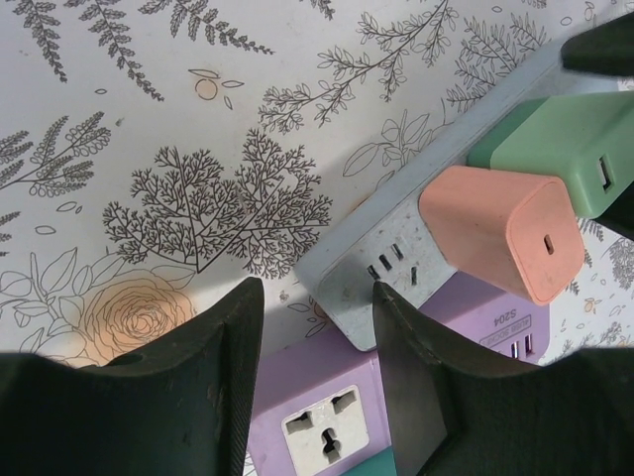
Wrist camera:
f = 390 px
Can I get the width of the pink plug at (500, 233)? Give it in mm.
The pink plug at (500, 233): about 58 mm.
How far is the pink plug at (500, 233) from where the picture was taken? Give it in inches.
It's 4.6 in away.
